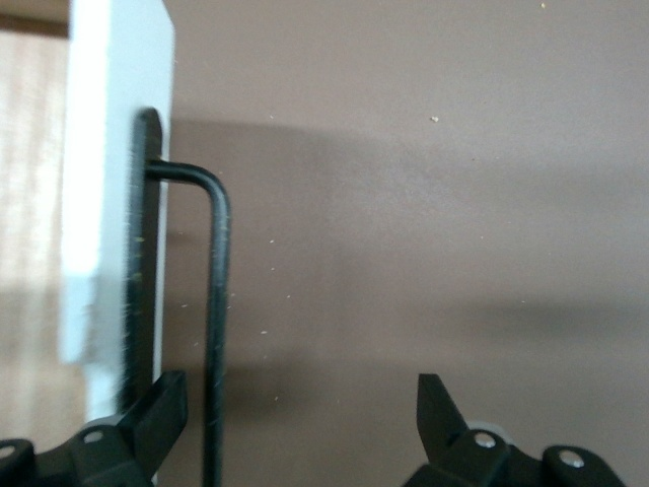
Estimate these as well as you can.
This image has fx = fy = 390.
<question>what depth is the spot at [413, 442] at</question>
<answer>Close to 12.7 inches.</answer>
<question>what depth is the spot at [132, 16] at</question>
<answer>Close to 5.3 inches.</answer>
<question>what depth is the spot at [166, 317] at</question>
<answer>Close to 11.9 inches.</answer>
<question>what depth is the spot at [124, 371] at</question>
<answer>Close to 5.2 inches.</answer>
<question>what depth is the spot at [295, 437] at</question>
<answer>Close to 12.3 inches.</answer>
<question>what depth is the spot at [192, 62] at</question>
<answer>Close to 11.8 inches.</answer>
